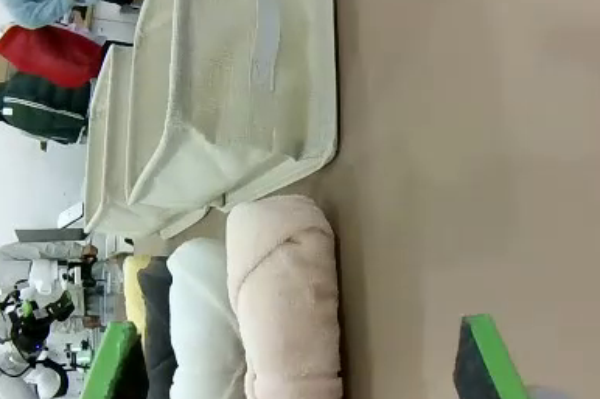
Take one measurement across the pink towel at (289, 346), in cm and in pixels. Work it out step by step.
Physical span ~ 6.4 cm
Endpoints: (246, 350), (337, 343)
Apparent span = sqrt((337 - 246)**2 + (350 - 343)**2) = 91 px
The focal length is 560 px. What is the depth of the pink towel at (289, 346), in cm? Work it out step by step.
Distance from the camera = focal length * physical span / apparent span = 560 * 6.4 / 91 = 39.4 cm
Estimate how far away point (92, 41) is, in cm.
282.8
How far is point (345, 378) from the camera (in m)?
0.40
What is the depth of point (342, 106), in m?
0.43
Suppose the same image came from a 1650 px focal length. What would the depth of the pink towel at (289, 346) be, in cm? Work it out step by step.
Distance from the camera = focal length * physical span / apparent span = 1650 * 6.4 / 91 = 116.0 cm
